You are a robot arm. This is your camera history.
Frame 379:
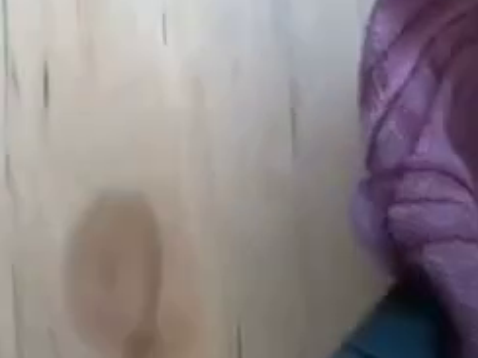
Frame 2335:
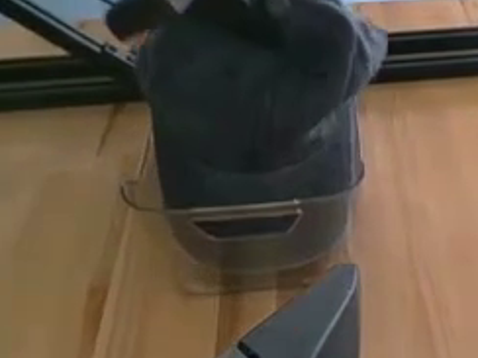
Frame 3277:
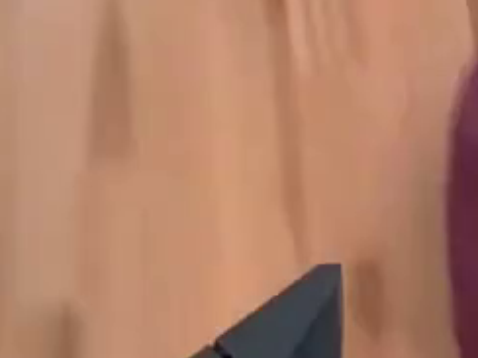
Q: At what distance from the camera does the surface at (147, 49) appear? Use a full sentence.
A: Seen from the camera, the surface at (147, 49) lies at a depth of 35.9 cm.
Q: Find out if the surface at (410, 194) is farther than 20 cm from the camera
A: yes
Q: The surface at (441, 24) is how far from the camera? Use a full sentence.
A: The photo places the surface at (441, 24) at a depth of 27.2 cm.
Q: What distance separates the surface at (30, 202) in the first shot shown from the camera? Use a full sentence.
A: Measured from the camera, the surface at (30, 202) in the first shot shown is 13.1 cm away.
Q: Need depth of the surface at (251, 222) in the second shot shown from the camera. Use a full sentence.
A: The range from the camera to the surface at (251, 222) in the second shot shown is 46.0 cm.
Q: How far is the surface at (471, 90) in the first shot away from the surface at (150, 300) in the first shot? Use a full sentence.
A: The direct distance between the surface at (471, 90) in the first shot and the surface at (150, 300) in the first shot works out to 7.2 cm.
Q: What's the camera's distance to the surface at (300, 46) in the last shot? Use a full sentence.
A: The camera sees the surface at (300, 46) in the last shot at a depth of 30.9 cm.
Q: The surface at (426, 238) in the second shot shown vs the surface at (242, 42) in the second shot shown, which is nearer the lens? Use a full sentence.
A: Of the surface at (242, 42) in the second shot shown and the surface at (426, 238) in the second shot shown, the one nearer the lens is the surface at (242, 42) in the second shot shown.
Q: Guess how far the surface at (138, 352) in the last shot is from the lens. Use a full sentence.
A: The depth of the surface at (138, 352) in the last shot is 32.2 cm.
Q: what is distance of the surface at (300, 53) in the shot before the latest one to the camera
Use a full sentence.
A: Looking through the camera, the surface at (300, 53) in the shot before the latest one is about 42.7 cm away.
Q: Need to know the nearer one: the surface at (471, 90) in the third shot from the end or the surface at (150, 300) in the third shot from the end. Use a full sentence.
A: In the depth comparison of the surface at (471, 90) in the third shot from the end and the surface at (150, 300) in the third shot from the end, the closer one is the surface at (471, 90) in the third shot from the end.
